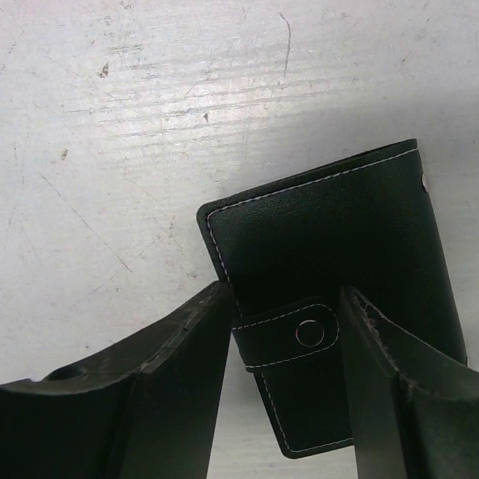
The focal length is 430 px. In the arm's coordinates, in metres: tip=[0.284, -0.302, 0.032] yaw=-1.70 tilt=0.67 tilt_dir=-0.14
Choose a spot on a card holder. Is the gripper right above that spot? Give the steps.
Card holder: at (327, 239)
Going straight down, the gripper lands at: (283, 292)
Gap right in the picture ≈ 0.015 m
Gap up in the picture ≈ 0.019 m
Picture right, in the arm's axes = (cos(yaw), sin(yaw)) = (cos(-1.70), sin(-1.70)) = (-0.129, -0.992)
Picture up, in the arm's axes = (-sin(yaw), cos(yaw)) = (0.992, -0.129)
Move = gap right × picture right + gap up × picture up = 0.015 × (-0.129, -0.992) + 0.019 × (0.992, -0.129) = (0.017, -0.017) m
New position = tip + move = (0.284, -0.302) + (0.017, -0.017) = (0.301, -0.319) m
Distance to move = √(0.017² + (-0.017)²) = 0.024 m
Lined up (within 0.02 m)? 0.024 ≥ 0.02, so no
